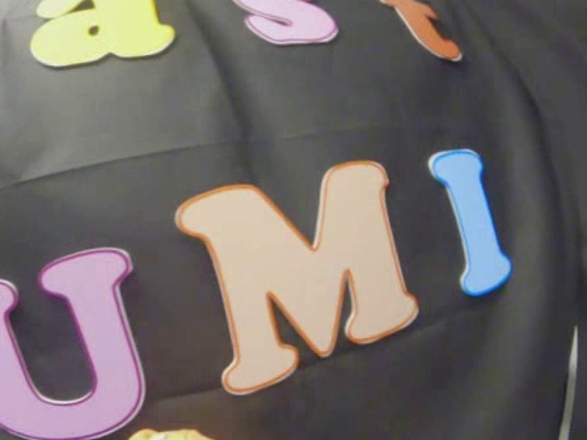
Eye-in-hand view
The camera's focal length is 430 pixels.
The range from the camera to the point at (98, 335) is 466 mm.
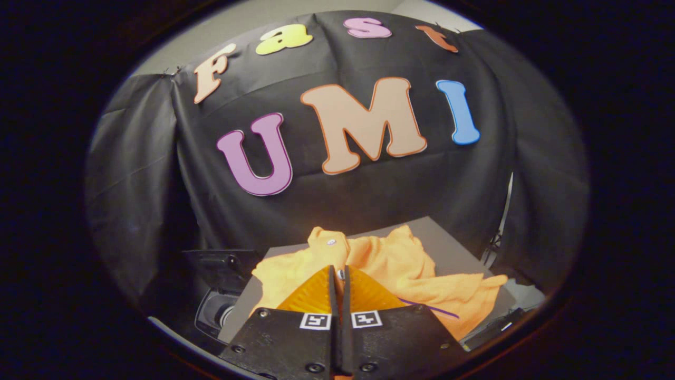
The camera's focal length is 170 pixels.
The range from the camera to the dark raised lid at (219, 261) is 341 mm.
